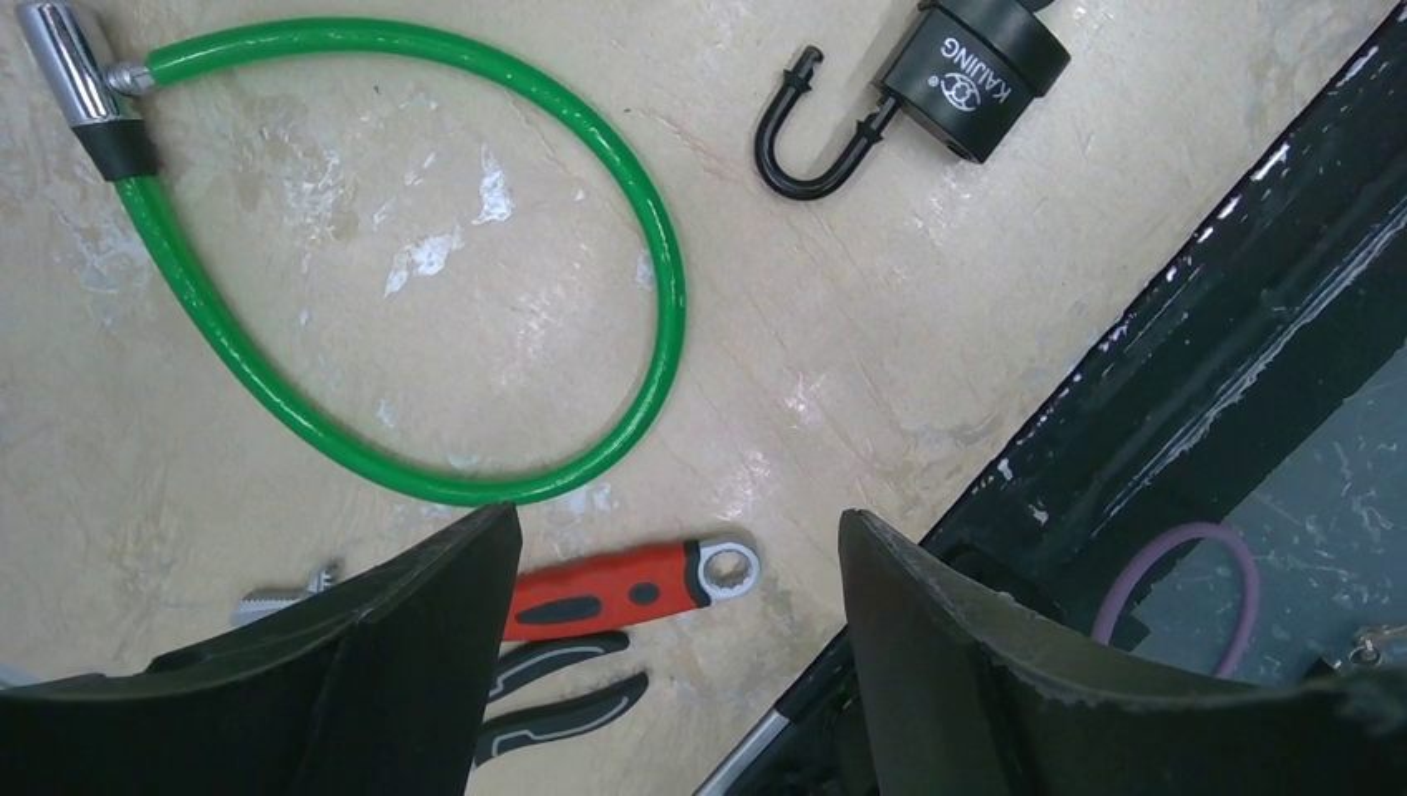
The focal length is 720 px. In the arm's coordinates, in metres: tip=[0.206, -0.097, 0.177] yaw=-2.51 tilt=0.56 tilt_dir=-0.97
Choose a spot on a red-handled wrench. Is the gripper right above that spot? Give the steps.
Red-handled wrench: pixel (603, 592)
Going straight down, the gripper lands at: (684, 352)
Gap right in the image ~ -0.037 m
Gap up in the image ~ -0.110 m
Image right, in the arm's axes = (cos(yaw), sin(yaw)) = (cos(-2.51), sin(-2.51)) = (-0.807, -0.590)
Image up, in the arm's axes = (-sin(yaw), cos(yaw)) = (0.590, -0.807)
Move = gap right * image right + gap up * image up = -0.037 * (-0.807, -0.590) + (-0.110) * (0.590, -0.807) = (-0.035, 0.111) m
Target = tip + move = (0.206, -0.097) + (-0.035, 0.111) = (0.171, 0.014) m
Length of the move = sqrt((-0.035)**2 + 0.111**2) = 0.116 m
Lined up (within 0.02 m)? 0.116 >= 0.02, so no
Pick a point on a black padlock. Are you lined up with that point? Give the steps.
Black padlock: pixel (979, 58)
Going straight down, the gripper lands at: (684, 352)
Gap right in the image ~ 0.105 m
Gap up in the image ~ 0.114 m
Image right, in the arm's axes = (cos(yaw), sin(yaw)) = (cos(-2.51), sin(-2.51)) = (-0.807, -0.590)
Image up, in the arm's axes = (-sin(yaw), cos(yaw)) = (0.590, -0.807)
Move = gap right * image right + gap up * image up = 0.105 * (-0.807, -0.590) + 0.114 * (0.590, -0.807) = (-0.017, -0.154) m
Target = tip + move = (0.206, -0.097) + (-0.017, -0.154) = (0.189, -0.251) m
Length of the move = sqrt((-0.017)**2 + (-0.154)**2) = 0.155 m
Lined up (within 0.02 m)? 0.155 >= 0.02, so no
